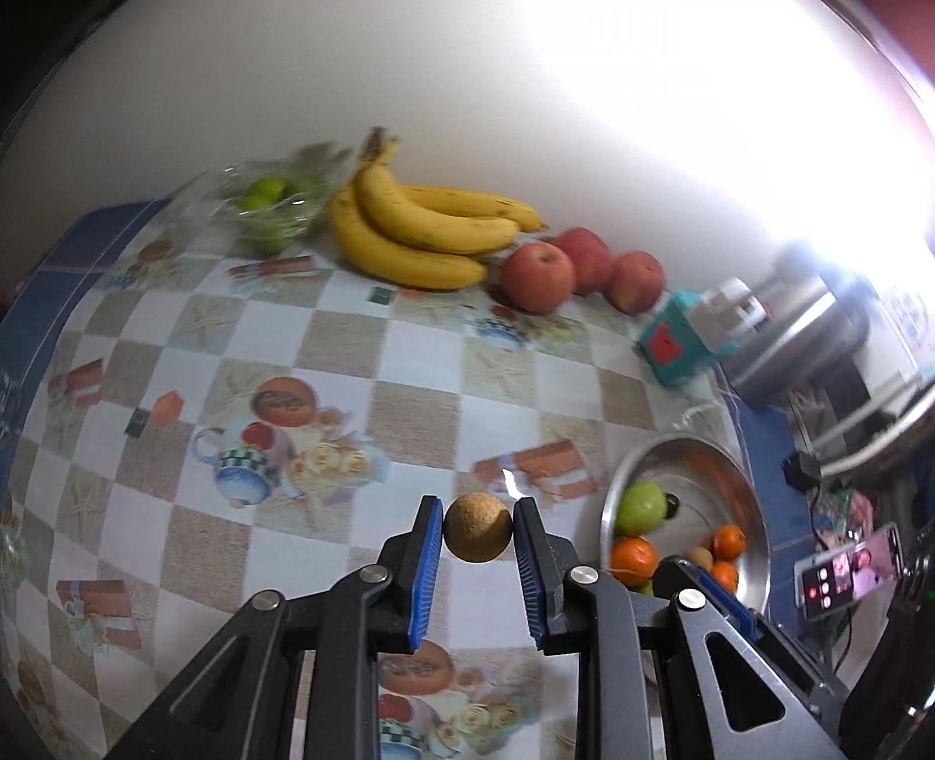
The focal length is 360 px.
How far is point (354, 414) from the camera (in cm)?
25.0
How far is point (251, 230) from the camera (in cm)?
26.9
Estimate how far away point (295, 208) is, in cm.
27.7
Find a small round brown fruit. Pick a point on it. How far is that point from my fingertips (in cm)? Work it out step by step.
Where the fingertips would meet: pixel (473, 505), depth ≈ 13.1 cm
Small round brown fruit: pixel (478, 534), depth ≈ 11.9 cm
Forward = object depth - fingertip depth = 11.9 - 13.1 = -1.2 cm
Right of the fingertips ≈ 0.2 cm
Down from the fingertips ≈ 0.7 cm
Distance = √(forward² + right² + down²) = √((-1.2)² + 0.2² + 0.7²) = 1.4 cm
